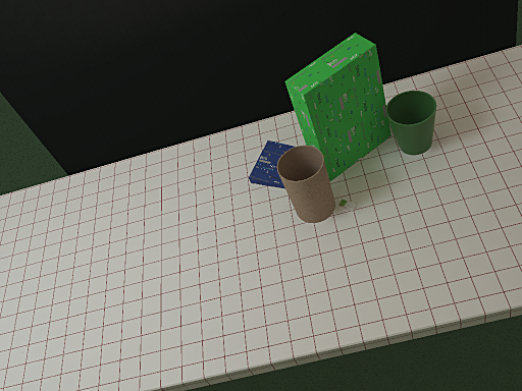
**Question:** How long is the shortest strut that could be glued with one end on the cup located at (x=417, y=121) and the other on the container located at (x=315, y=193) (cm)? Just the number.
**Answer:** 13.8

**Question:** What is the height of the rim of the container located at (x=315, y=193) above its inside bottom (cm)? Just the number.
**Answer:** 11.7

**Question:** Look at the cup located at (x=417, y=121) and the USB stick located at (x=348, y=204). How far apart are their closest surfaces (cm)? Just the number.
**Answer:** 13.6

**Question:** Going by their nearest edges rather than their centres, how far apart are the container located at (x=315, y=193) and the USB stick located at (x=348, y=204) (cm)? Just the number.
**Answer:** 0.7

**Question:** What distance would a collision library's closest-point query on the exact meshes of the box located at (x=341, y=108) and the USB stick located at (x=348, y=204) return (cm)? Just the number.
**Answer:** 5.2

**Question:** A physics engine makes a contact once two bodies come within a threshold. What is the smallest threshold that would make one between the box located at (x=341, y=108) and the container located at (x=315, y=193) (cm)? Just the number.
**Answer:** 2.0

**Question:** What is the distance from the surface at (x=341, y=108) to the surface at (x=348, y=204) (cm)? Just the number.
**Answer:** 16.6

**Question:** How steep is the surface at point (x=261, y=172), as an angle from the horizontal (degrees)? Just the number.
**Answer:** 9

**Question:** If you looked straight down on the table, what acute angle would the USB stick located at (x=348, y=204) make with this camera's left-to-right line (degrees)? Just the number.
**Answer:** 36

